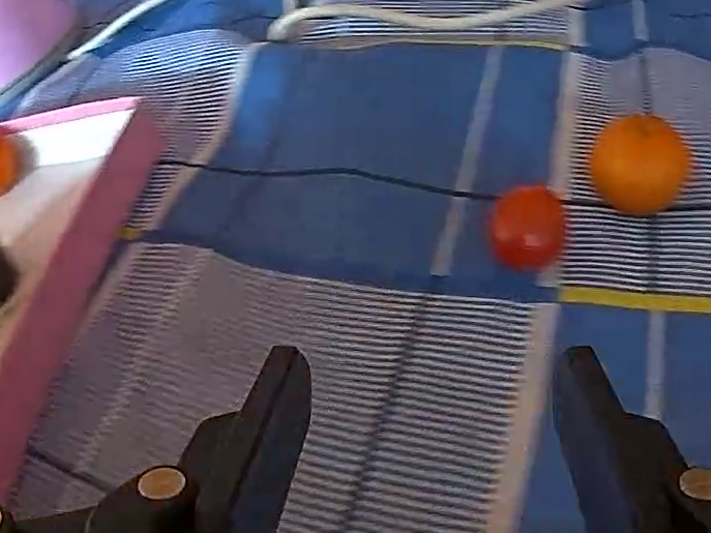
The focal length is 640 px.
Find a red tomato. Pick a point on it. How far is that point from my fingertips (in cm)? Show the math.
Where the fingertips would meet: pixel (435, 365), depth ≈ 12.9 cm
Red tomato: pixel (528, 227), depth ≈ 21.5 cm
Forward = object depth − fingertip depth = 21.5 − 12.9 = 8.6 cm
Right of the fingertips ≈ 3.2 cm
Down from the fingertips ≈ -2.4 cm
Total distance = √(forward² + right² + down²) = √(8.6² + 3.2² + (-2.4)²) = 9.5 cm
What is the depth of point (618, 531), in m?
0.07
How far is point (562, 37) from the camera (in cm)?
33.1
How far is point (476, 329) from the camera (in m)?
0.21
